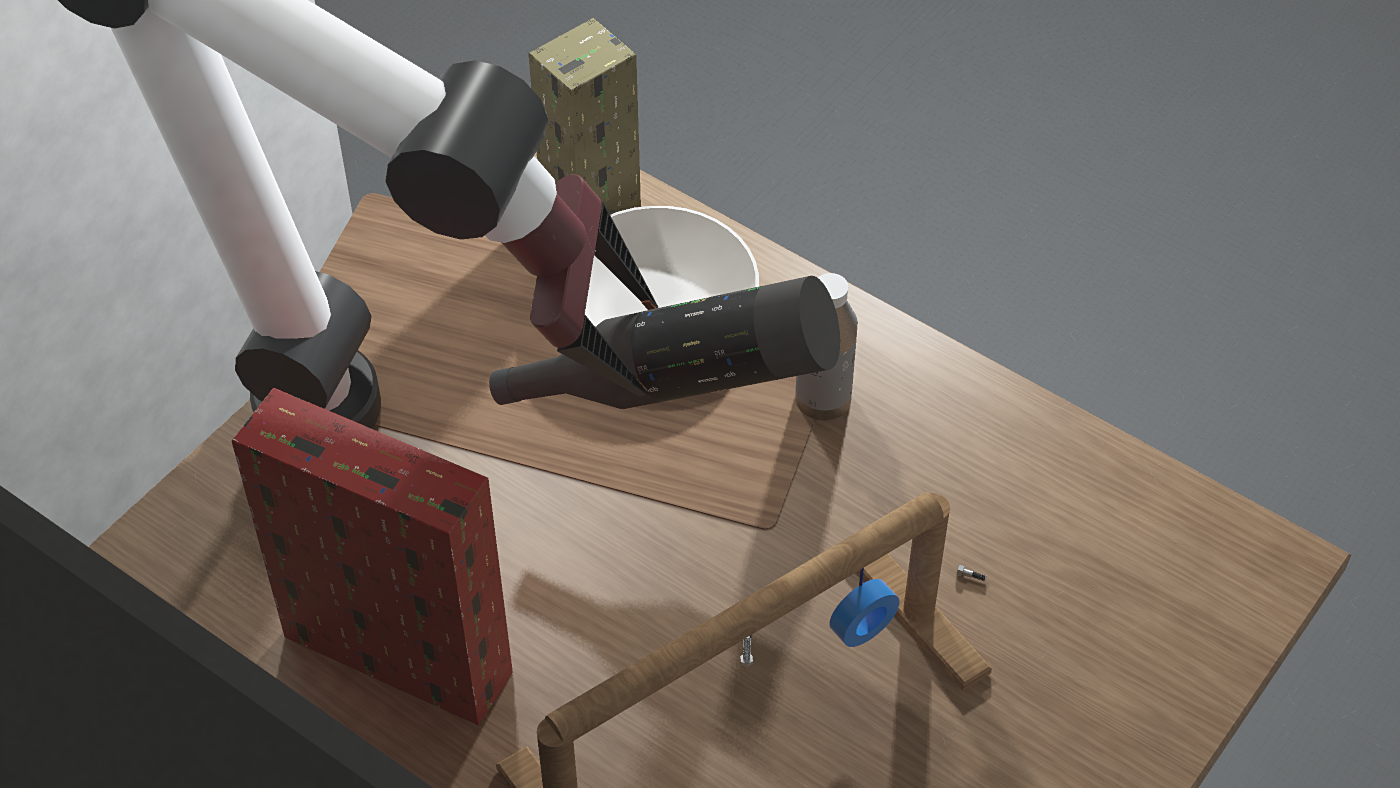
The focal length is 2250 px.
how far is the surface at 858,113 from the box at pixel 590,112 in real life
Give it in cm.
approx. 146cm

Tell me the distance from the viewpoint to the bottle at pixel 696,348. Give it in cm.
approx. 179cm

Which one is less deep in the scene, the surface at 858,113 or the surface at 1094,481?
the surface at 1094,481

